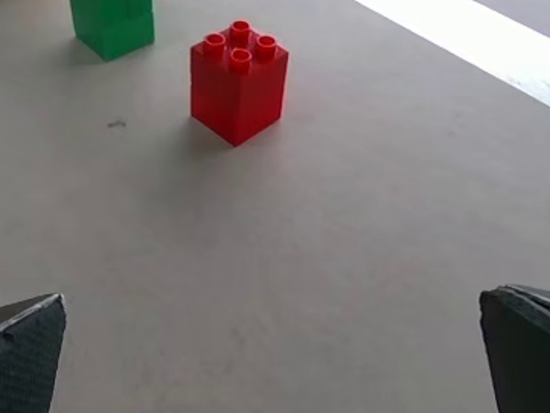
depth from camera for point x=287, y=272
22.1 cm

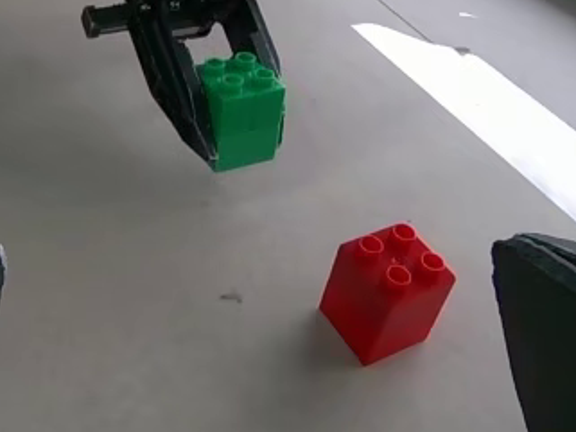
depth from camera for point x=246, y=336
26.7 cm

